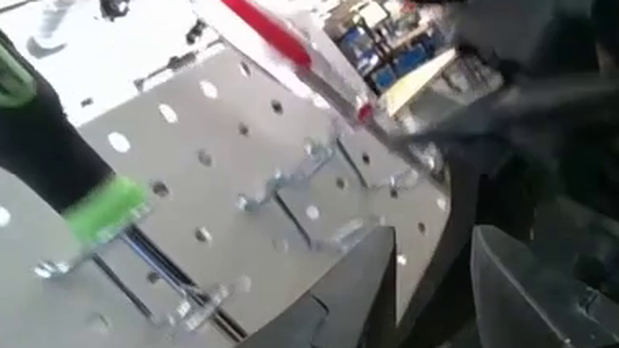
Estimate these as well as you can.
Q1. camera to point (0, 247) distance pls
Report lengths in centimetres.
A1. 18.2 cm

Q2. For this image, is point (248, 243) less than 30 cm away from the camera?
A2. yes

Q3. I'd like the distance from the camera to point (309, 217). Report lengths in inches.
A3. 9.0 in

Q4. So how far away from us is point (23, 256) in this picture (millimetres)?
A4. 183 mm

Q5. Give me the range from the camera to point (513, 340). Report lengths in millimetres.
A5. 77 mm

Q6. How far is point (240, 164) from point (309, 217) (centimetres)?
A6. 3.6 cm

